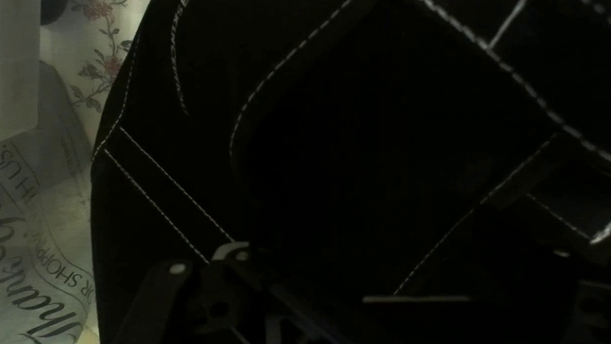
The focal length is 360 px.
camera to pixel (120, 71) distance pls 302mm
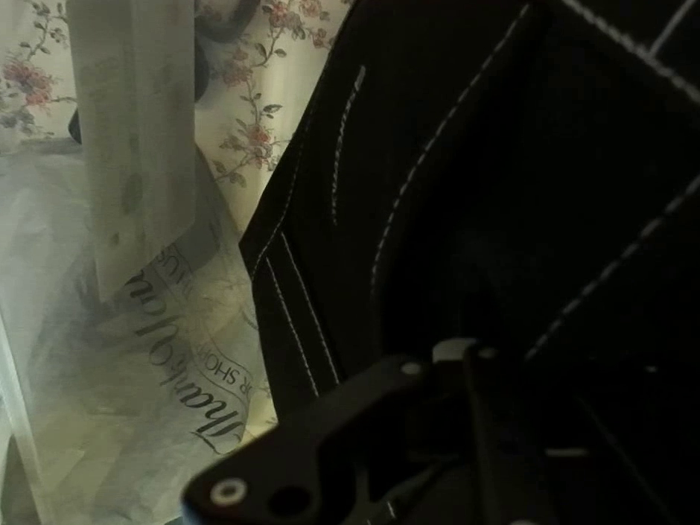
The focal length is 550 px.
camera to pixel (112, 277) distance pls 304mm
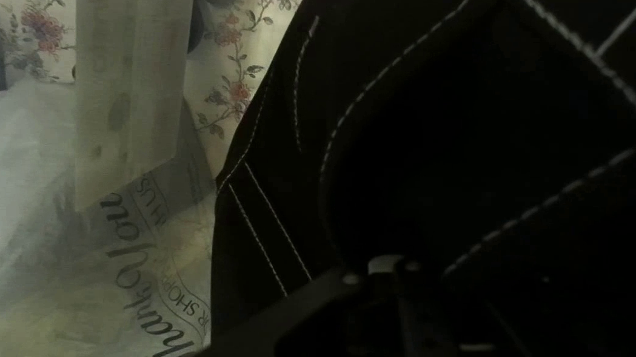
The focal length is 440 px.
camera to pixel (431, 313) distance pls 97mm
